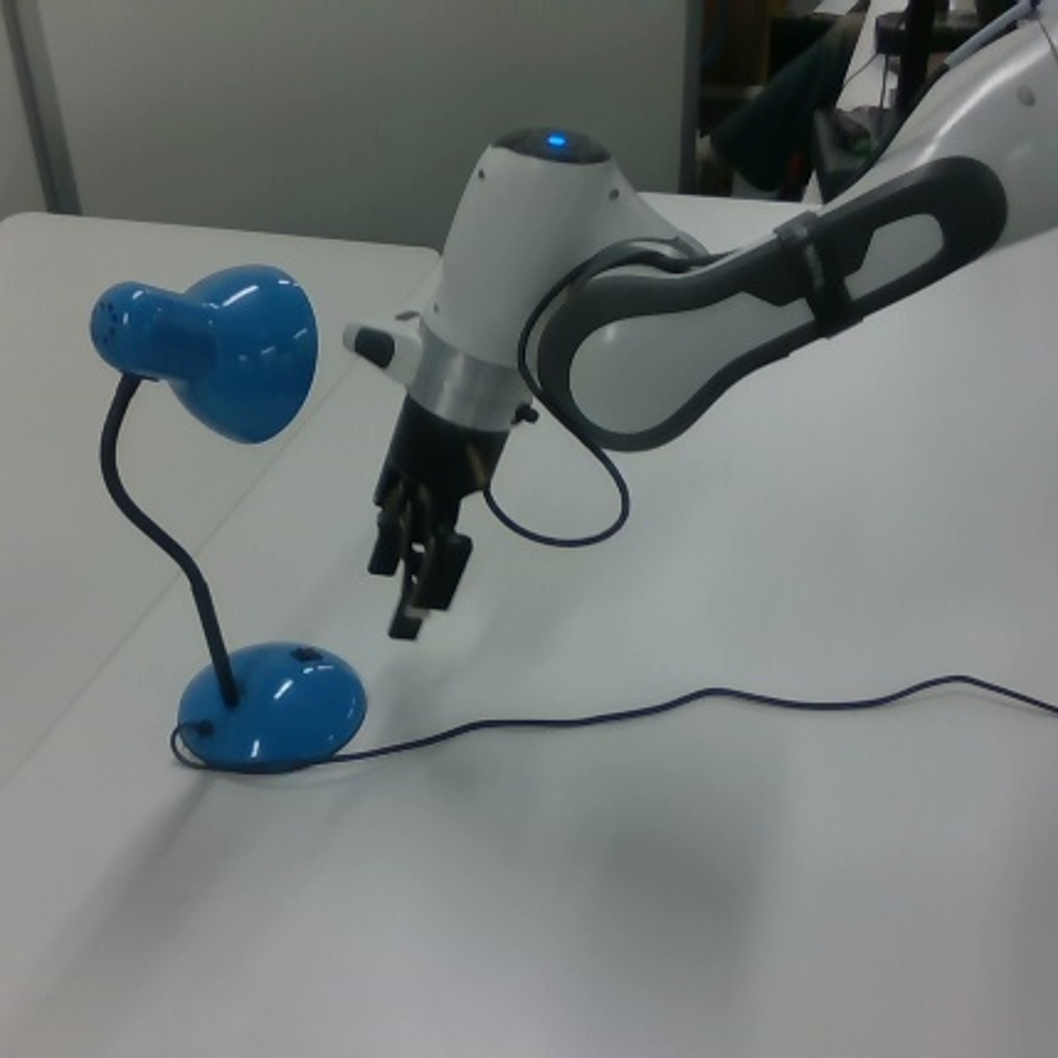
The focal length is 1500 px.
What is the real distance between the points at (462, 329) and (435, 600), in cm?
18.9
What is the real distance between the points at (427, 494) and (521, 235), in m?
0.196
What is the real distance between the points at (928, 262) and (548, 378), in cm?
21.2
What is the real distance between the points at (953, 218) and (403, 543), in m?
0.410
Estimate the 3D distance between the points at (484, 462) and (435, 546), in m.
0.065
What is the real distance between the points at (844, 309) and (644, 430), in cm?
12.4
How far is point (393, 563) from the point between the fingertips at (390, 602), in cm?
3.8
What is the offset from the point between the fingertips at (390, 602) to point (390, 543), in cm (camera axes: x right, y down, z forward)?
0.0, -4.3, 1.3
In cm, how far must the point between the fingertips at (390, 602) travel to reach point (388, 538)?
4.8
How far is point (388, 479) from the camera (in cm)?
109.2
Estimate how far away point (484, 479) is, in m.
1.003
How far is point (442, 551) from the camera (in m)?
0.984
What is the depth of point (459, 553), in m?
0.988
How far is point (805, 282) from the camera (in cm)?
80.2
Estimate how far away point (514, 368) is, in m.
0.939
